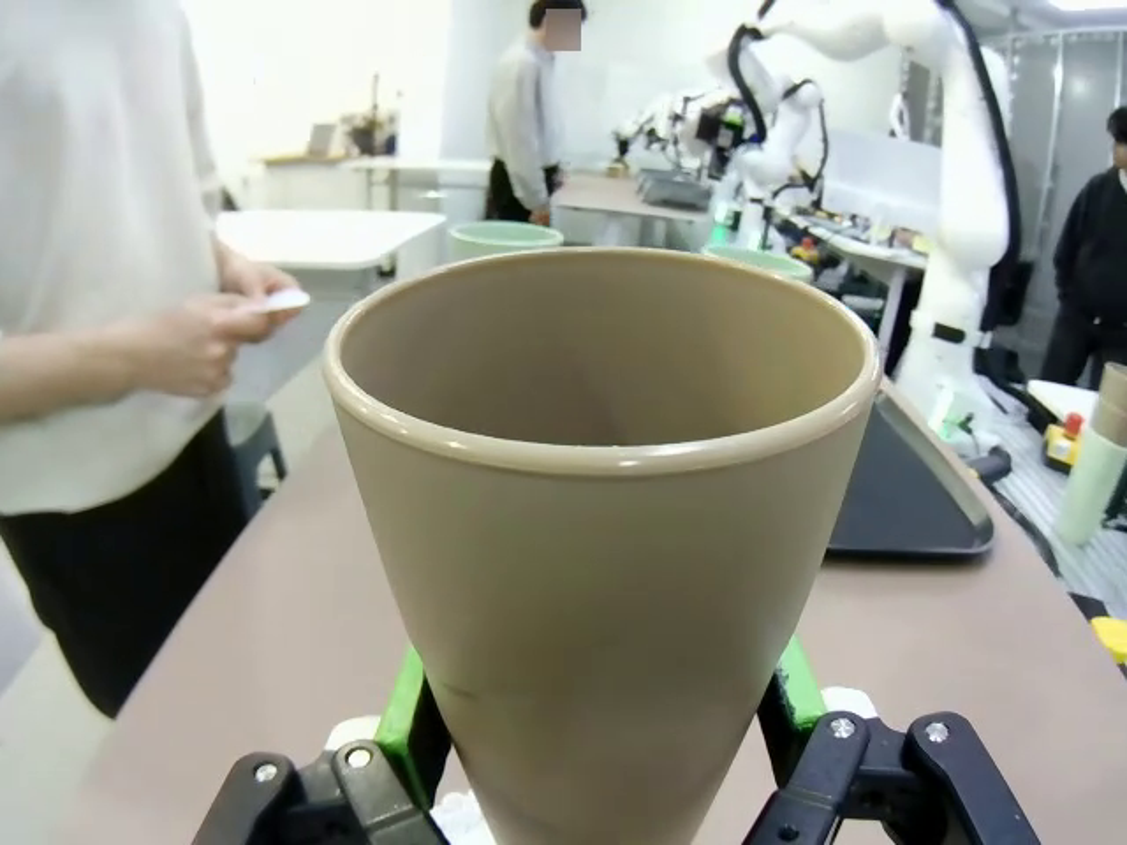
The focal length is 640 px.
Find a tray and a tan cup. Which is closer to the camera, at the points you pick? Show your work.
Tray: pixel (913, 509), depth ≈ 46.6 cm
Tan cup: pixel (631, 404), depth ≈ 12.9 cm
Comparison: 12.9 < 46.6
Answer: tan cup
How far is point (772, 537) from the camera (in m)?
0.069
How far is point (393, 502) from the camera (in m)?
0.072
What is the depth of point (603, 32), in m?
4.347
